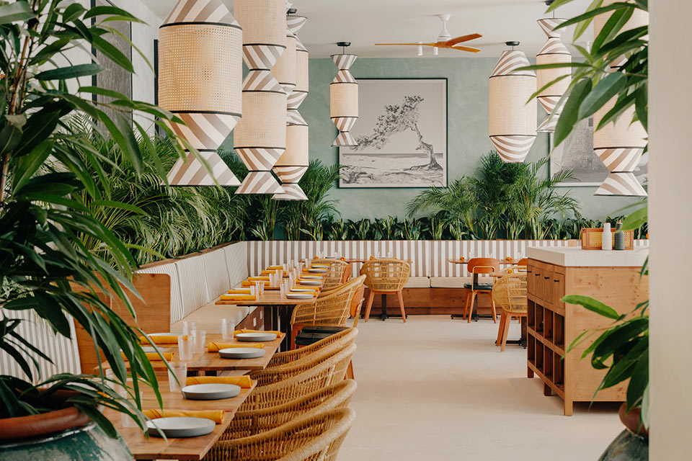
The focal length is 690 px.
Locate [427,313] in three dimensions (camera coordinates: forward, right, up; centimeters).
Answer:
(1048, 124, -127)

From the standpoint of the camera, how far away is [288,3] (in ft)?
26.0

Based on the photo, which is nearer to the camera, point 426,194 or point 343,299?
point 343,299

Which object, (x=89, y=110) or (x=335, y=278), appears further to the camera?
(x=335, y=278)

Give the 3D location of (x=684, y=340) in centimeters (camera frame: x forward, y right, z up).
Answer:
(83, 41, -13)

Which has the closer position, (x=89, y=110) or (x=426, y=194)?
(x=89, y=110)

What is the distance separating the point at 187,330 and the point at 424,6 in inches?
270

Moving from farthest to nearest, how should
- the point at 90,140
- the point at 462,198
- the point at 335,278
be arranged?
the point at 462,198, the point at 335,278, the point at 90,140

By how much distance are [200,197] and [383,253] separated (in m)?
5.38

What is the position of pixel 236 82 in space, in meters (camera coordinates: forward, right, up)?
(3.83, -0.61, 0.82)

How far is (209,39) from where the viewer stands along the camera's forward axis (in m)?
3.69

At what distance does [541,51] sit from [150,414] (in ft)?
20.0

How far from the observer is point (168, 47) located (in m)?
3.72

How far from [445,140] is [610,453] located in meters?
11.2

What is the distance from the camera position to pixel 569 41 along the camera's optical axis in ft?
36.9

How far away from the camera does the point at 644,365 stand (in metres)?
1.03

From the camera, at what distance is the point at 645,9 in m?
1.05

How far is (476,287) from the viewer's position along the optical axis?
9.37 meters

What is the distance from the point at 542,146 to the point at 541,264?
6867 millimetres

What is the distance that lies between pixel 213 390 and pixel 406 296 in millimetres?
7881

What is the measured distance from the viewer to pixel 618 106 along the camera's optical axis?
1.07 metres

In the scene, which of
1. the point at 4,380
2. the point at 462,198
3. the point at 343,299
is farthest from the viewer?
the point at 462,198

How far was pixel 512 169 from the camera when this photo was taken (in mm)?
11477
